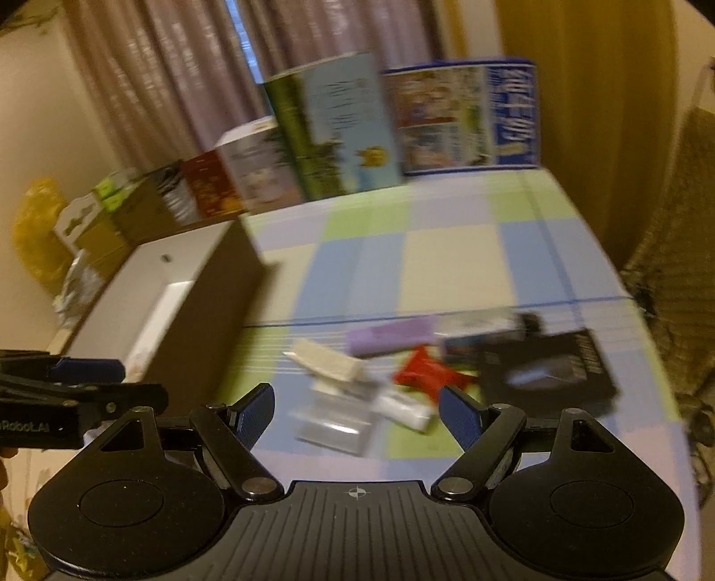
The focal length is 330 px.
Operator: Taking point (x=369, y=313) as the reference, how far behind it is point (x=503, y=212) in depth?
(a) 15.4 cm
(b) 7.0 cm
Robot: (b)
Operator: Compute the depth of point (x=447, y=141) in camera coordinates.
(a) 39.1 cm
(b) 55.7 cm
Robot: (b)
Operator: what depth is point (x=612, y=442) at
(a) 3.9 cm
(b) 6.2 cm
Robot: (b)
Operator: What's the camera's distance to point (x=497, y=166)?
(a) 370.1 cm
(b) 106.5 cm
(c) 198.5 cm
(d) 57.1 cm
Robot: (d)
